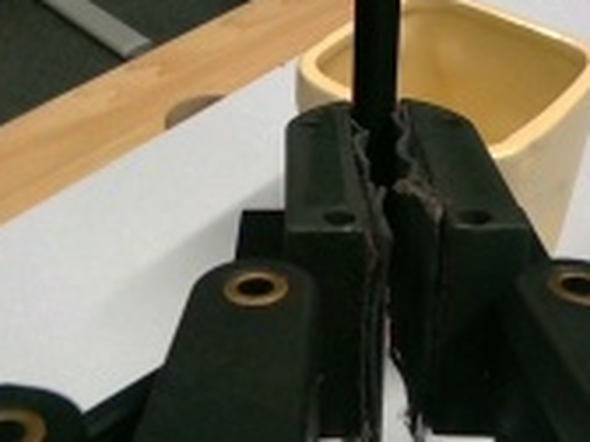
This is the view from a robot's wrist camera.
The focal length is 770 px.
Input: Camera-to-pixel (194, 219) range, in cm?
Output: About 35.6 cm.
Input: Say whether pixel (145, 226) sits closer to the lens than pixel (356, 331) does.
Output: No.
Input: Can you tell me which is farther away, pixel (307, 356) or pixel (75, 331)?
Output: Pixel (75, 331).
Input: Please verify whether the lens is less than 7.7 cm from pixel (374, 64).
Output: No.
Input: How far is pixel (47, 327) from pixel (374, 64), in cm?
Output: About 24.4 cm.
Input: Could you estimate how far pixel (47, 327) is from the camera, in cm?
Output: About 31.3 cm.
